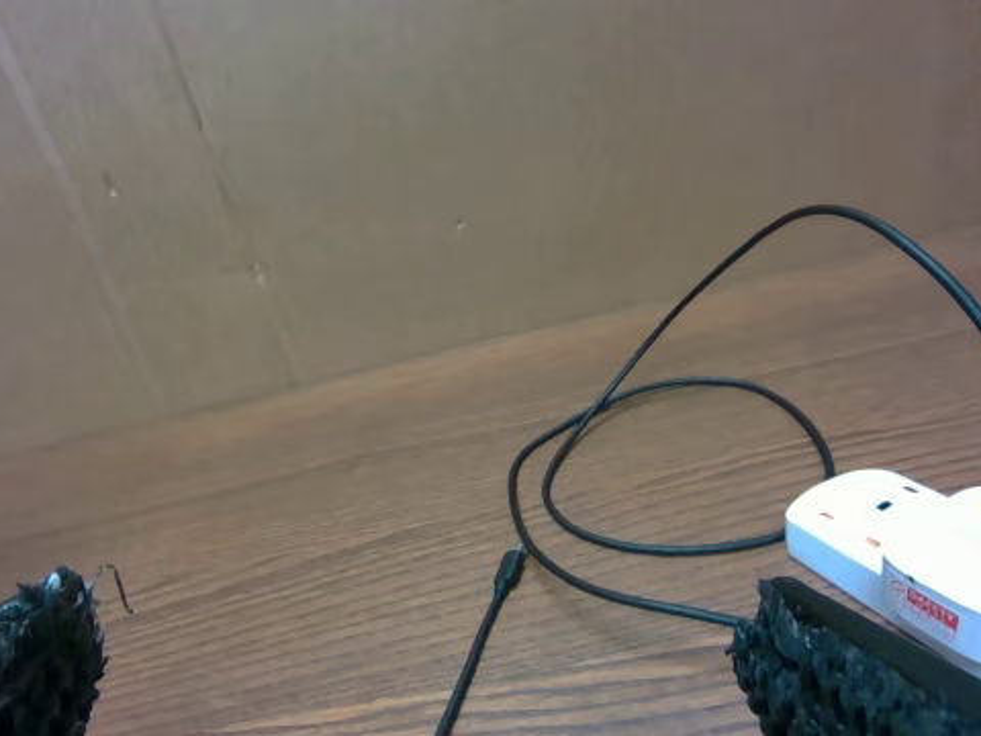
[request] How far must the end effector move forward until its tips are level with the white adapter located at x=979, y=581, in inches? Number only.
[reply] 4.0
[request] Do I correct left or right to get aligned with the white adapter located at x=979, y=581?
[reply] right
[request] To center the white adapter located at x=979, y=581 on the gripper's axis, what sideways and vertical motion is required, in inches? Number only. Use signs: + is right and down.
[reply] (7.2, 3.5)
